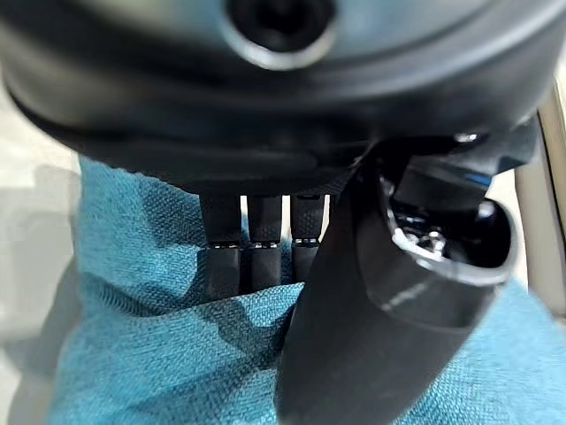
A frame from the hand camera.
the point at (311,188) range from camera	82 mm
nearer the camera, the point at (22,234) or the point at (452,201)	The point at (452,201)
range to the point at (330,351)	77 mm
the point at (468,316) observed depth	59 mm
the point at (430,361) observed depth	68 mm
